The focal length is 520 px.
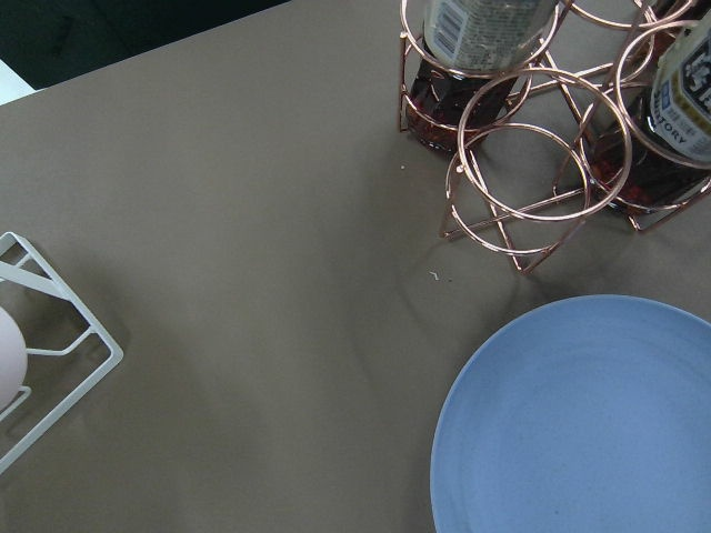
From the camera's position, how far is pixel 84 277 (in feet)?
1.25

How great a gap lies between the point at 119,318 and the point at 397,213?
215mm

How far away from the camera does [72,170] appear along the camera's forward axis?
0.40 metres

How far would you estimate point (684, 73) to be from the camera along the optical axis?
0.24 metres

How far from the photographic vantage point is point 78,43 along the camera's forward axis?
0.48m

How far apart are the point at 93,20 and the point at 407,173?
1.051 feet

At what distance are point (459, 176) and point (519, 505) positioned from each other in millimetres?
227

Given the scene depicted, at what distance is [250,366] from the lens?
35.8 cm

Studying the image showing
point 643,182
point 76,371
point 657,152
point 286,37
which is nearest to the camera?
point 657,152

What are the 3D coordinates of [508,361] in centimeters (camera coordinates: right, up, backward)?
(10.0, -6.1, -34.1)

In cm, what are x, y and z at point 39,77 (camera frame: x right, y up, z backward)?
(-30.8, 18.7, -50.1)

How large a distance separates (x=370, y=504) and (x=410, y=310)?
0.424ft

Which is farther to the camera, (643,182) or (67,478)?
(67,478)

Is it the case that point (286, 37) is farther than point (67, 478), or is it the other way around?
point (286, 37)

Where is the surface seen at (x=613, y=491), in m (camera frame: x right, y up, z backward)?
(0.162, -0.140, -0.324)

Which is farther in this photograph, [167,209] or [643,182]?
[167,209]

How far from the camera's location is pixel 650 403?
1.102ft

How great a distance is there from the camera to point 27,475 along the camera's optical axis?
13.70 inches

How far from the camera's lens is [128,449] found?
0.35 meters

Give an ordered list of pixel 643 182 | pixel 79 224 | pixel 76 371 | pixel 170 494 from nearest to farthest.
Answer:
pixel 643 182 → pixel 170 494 → pixel 76 371 → pixel 79 224

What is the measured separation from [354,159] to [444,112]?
0.09 m

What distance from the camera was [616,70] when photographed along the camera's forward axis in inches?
10.59

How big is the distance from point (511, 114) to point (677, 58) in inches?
4.02
